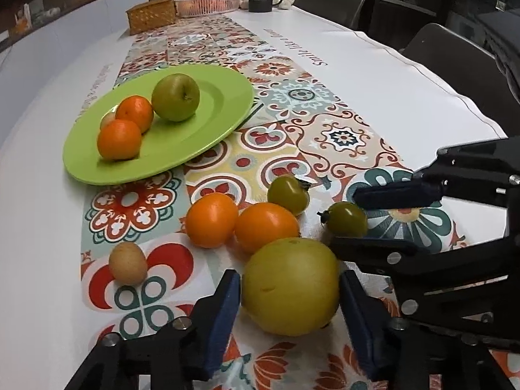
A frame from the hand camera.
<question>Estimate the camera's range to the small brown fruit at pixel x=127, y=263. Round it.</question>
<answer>around 12 cm</answer>
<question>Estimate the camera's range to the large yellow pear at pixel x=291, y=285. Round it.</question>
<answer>around 10 cm</answer>
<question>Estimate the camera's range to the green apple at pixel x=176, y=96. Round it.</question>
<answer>around 20 cm</answer>
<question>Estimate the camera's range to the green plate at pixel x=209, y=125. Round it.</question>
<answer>around 21 cm</answer>
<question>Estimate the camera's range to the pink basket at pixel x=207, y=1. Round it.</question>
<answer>around 60 cm</answer>
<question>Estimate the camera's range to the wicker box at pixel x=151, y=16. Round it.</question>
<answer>around 53 cm</answer>
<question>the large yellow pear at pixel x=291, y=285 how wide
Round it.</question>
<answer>around 4 cm</answer>
